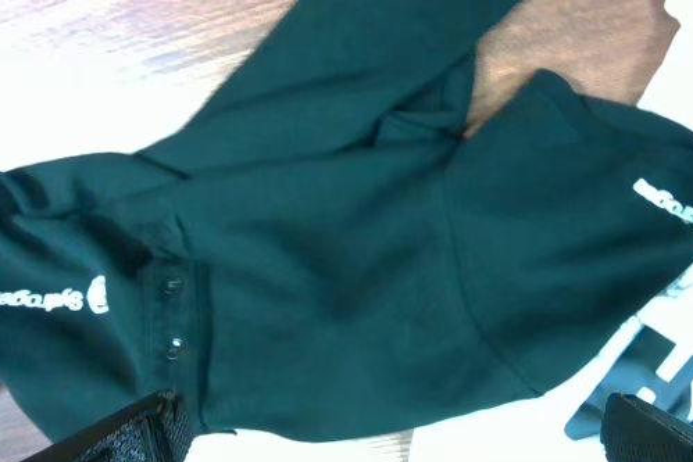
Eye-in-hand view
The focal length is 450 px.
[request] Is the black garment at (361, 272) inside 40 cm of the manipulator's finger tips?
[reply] Yes
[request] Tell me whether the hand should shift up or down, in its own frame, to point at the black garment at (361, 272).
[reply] Down
